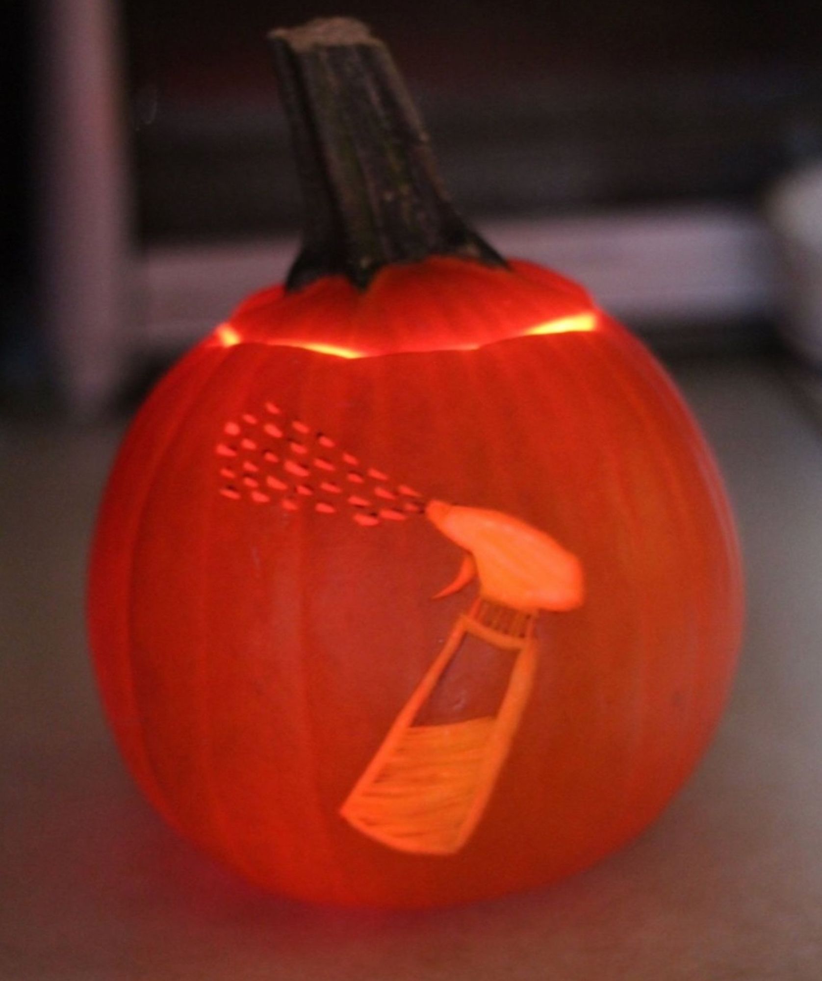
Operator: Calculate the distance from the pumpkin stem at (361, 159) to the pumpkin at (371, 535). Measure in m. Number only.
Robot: 0.138
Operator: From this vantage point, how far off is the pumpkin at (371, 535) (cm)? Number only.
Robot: 60.5
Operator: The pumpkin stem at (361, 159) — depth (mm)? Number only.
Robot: 657
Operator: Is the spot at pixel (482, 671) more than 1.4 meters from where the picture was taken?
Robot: No.
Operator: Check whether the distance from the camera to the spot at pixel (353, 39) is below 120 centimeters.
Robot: Yes.
